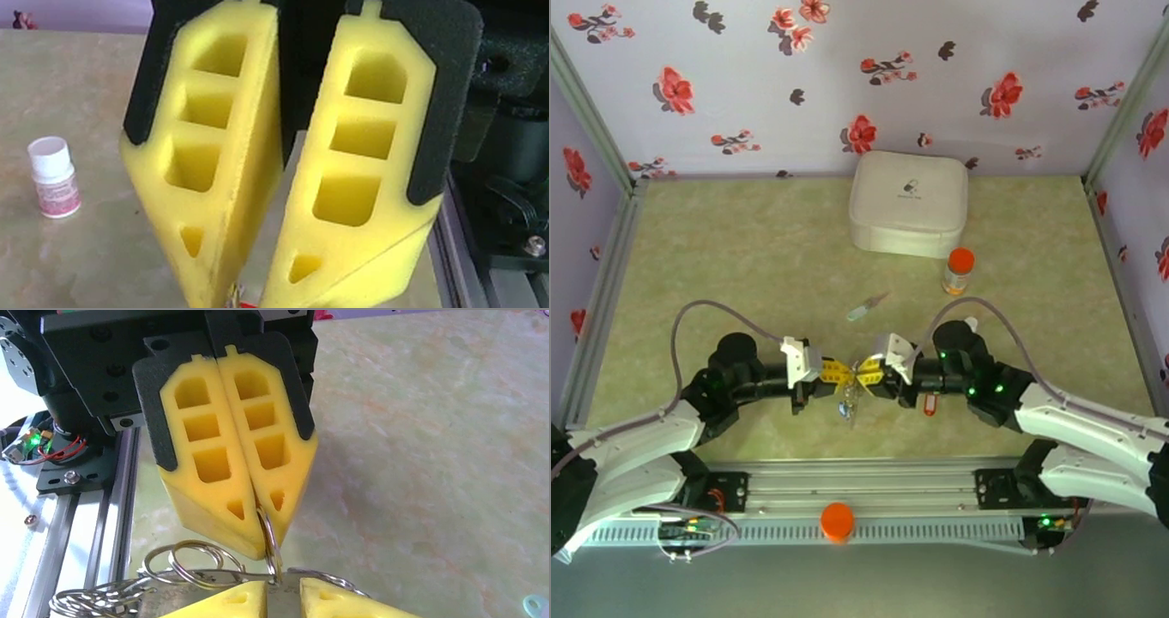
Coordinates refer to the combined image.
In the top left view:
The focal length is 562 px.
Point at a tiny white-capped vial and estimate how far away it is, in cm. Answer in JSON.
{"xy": [54, 175], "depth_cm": 37.1}
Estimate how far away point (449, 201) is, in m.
0.399
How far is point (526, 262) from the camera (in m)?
0.341
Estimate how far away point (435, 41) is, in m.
0.104
